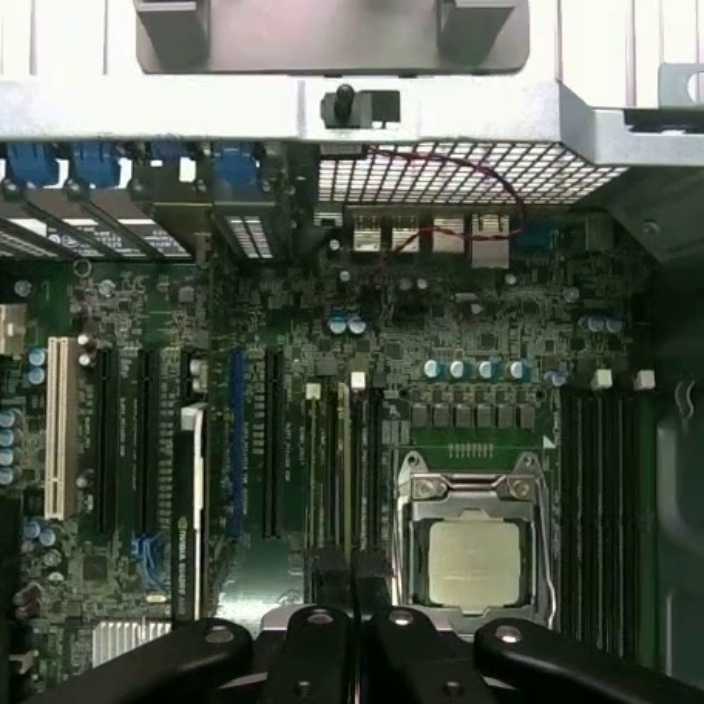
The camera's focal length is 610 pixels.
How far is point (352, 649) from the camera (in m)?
0.11
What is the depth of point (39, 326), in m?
0.30
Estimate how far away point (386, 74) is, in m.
0.33
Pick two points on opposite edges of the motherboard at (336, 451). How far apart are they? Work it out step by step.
Actual size ≈ 30.7 cm
Edge pixels: (0, 471), (638, 434)
Size in pixels = sqrt((638 - 0)^2 + (471 - 434)^2) = 639 px
